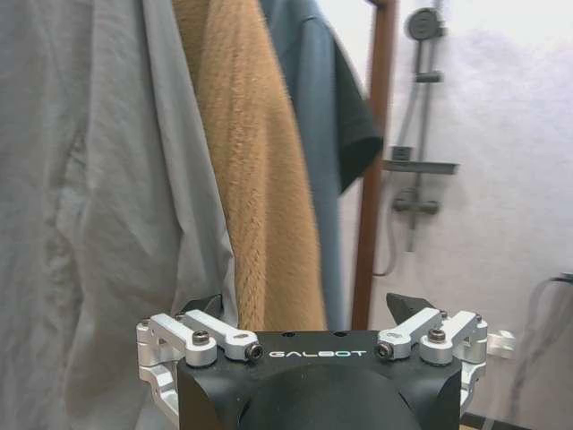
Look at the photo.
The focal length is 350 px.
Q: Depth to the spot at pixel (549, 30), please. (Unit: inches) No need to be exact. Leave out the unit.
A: 52
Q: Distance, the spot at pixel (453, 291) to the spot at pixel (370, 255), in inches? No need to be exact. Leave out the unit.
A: 37
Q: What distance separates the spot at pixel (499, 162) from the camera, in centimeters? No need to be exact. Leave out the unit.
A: 141
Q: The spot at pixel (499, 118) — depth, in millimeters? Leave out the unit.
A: 1394
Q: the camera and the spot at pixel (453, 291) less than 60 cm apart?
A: no
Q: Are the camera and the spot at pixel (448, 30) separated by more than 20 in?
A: yes
